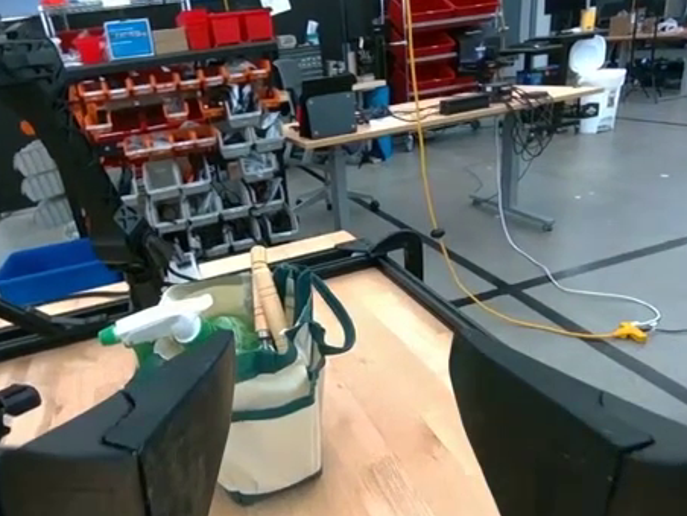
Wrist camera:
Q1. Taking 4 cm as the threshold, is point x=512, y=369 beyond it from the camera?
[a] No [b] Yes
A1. b

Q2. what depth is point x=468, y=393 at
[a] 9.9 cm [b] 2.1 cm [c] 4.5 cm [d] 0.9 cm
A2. a

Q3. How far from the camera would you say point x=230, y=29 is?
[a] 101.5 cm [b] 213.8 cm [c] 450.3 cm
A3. b

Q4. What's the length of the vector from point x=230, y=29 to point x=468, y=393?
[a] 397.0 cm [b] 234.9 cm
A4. b

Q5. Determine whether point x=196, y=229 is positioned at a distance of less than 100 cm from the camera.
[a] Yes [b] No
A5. b

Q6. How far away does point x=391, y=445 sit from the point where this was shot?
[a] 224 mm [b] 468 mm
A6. b

